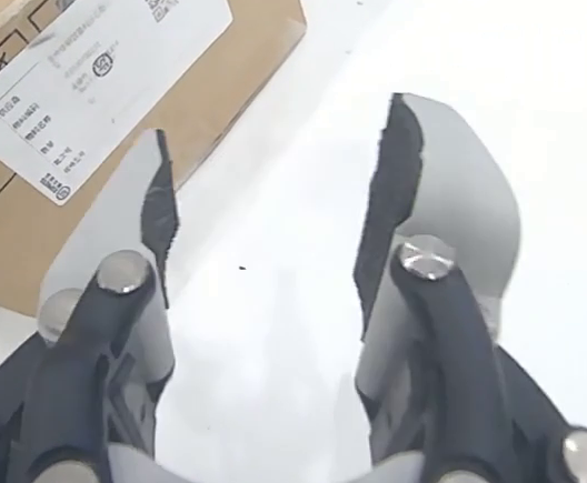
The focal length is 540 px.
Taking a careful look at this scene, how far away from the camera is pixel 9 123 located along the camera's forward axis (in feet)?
0.615

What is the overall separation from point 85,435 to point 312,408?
0.208 metres

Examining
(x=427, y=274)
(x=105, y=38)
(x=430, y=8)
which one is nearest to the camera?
(x=427, y=274)

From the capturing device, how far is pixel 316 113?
1.033 feet

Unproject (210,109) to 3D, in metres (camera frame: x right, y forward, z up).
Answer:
(-0.046, 0.283, 0.071)

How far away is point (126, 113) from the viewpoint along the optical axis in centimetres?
23.0

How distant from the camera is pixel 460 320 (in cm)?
7.5

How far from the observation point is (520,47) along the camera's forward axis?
0.299 metres

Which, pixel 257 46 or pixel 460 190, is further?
pixel 257 46

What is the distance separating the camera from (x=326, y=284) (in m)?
0.282

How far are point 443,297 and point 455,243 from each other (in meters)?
0.010

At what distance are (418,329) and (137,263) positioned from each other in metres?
0.045

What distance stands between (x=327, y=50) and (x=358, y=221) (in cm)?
11.7

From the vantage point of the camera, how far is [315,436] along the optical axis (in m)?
0.261

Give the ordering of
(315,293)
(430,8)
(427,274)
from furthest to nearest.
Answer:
(430,8) > (315,293) > (427,274)

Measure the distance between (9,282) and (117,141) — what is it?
0.253 ft

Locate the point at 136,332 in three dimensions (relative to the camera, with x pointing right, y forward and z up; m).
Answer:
(-0.024, 0.082, -0.013)

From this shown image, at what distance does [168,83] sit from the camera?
24.3 cm

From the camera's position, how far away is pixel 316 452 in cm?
25.9

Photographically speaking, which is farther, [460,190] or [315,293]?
[315,293]

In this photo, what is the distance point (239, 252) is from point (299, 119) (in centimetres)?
8.7

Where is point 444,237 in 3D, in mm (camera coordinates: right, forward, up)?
(23, 83, 1)
